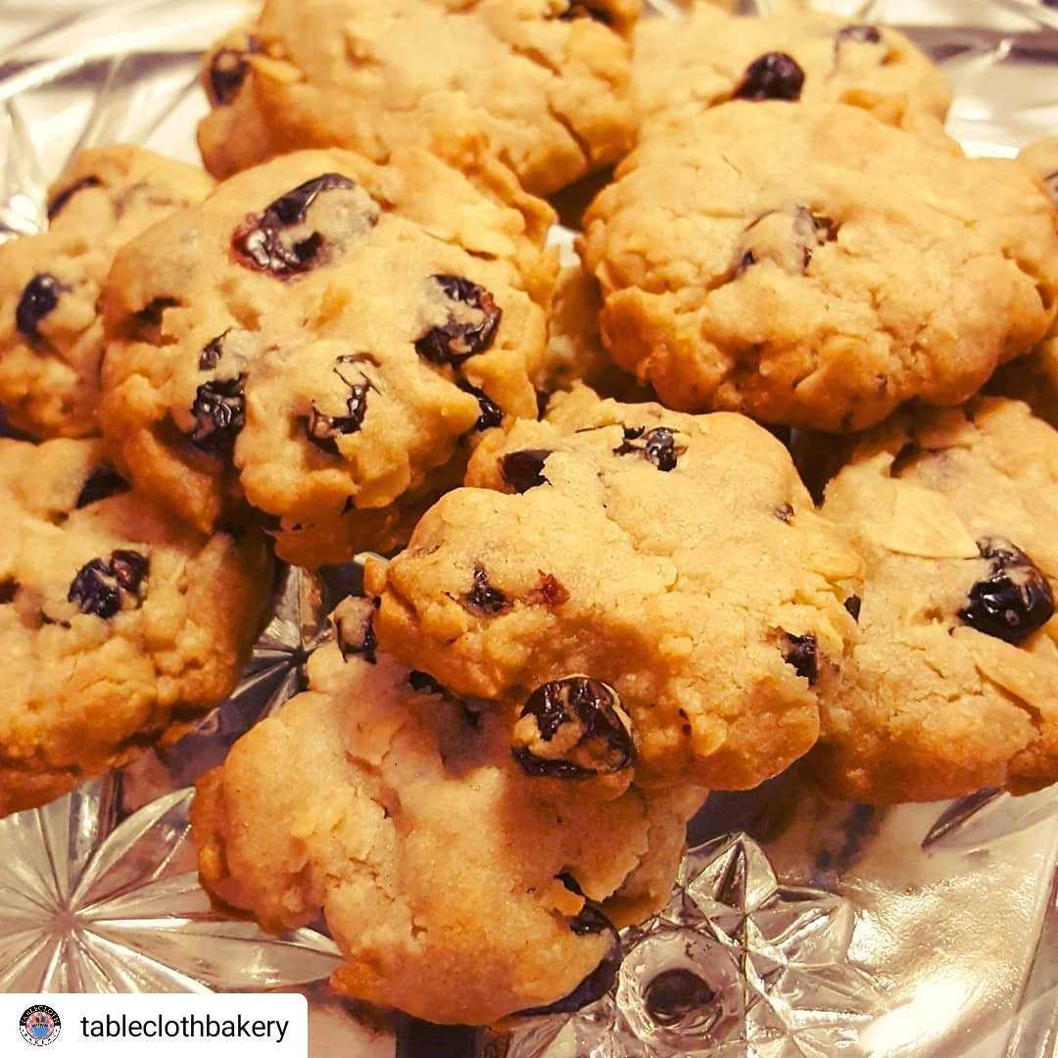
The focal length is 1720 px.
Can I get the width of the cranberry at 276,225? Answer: approx. 0.010 m
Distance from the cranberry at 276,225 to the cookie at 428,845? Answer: approx. 0.079 m
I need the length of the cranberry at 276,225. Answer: approx. 0.017 m
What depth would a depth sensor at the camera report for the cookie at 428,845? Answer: approx. 0.191 m
